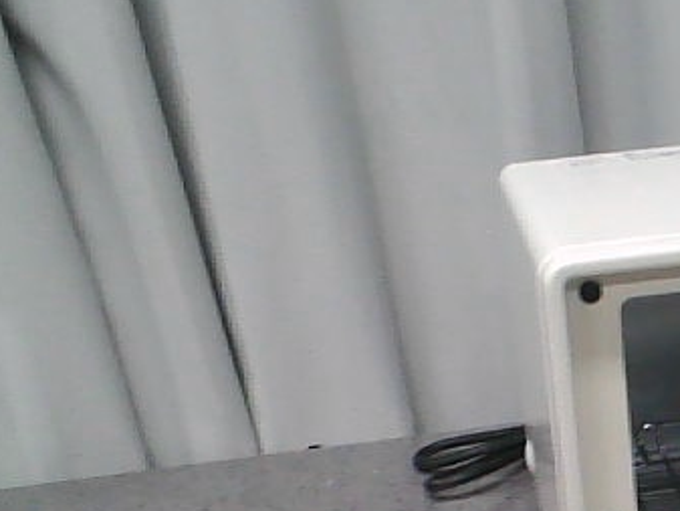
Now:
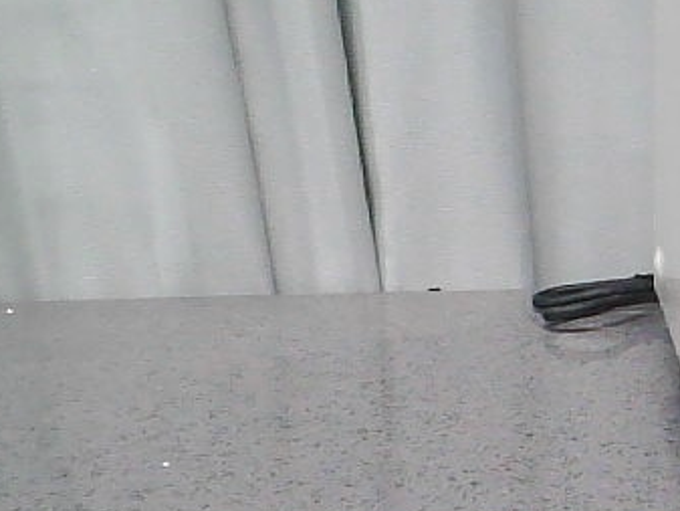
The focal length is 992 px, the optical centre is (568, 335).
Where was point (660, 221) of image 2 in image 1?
[527, 406]
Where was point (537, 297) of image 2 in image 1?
[417, 458]
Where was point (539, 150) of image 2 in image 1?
[406, 296]
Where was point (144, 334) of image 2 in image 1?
out of view
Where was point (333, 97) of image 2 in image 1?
[190, 273]
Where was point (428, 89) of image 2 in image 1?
[287, 256]
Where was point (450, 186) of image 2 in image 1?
[320, 344]
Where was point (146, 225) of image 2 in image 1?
[4, 413]
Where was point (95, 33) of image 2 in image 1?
out of view
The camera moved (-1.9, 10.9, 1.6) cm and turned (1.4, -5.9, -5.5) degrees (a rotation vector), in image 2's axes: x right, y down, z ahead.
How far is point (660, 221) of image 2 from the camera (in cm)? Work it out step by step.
Match in image 1: (527, 406)
Lens distortion: small
Corrected for the turn = (527, 406) rotated by (-1.4, 5.9, 5.5) degrees = (621, 431)
Shift in y = 431 - 221 = 210 px
Pixels from centre = 431 - 335 = 96 px
Depth = (focal length * move down - pixels from centre * move ahead) / shift = (992 * 10.9 - 96 * 1.6) / 210 = (10812.8 - 153.6) / 210 = 10659.2 / 210 = 50.8 cm
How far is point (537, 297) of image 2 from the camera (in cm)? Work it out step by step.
Match in image 1: (417, 458)
Lens distortion: small
Corrected for the turn = (417, 458) rotated by (-1.4, 5.9, 5.5) degrees = (508, 471)
Shift in y = 471 - 297 = 174 px
Pixels from centre = 471 - 335 = 136 px
Depth = (focal length * move down - pixels from centre * move ahead) / shift = (992 * 10.9 - 136 * 1.6) / 174 = (10812.8 - 217.6) / 174 = 10595.2 / 174 = 60.9 cm
